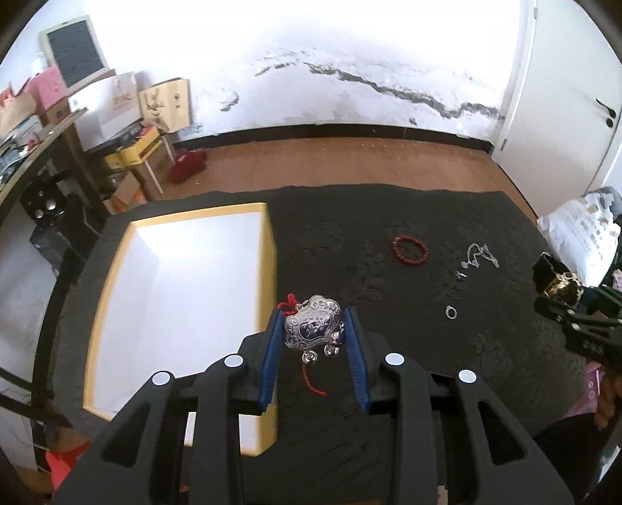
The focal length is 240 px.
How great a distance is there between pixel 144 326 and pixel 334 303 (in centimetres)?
36.9

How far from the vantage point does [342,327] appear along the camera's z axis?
0.403 feet

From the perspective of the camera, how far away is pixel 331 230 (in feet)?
1.456

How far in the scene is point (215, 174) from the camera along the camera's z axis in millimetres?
1345

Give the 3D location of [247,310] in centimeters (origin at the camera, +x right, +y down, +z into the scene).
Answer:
(-9.6, 8.7, 35.1)

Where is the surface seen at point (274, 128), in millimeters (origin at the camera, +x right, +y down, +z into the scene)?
(-246, -827, 1469)

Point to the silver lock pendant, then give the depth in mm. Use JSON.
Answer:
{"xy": [314, 326], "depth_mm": 117}

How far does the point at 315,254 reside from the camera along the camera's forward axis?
41.3cm

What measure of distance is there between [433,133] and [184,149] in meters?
1.826

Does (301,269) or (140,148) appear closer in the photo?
(301,269)

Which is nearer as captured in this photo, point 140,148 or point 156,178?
point 140,148

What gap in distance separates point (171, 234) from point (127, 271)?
10.1 cm

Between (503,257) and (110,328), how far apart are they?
717 mm

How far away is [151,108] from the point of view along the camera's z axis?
1080 millimetres

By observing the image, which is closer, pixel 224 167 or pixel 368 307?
pixel 368 307

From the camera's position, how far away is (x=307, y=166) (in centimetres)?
134.3

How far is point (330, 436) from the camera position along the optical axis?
0.243 meters

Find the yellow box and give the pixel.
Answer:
[266,282]

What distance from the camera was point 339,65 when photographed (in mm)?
1133
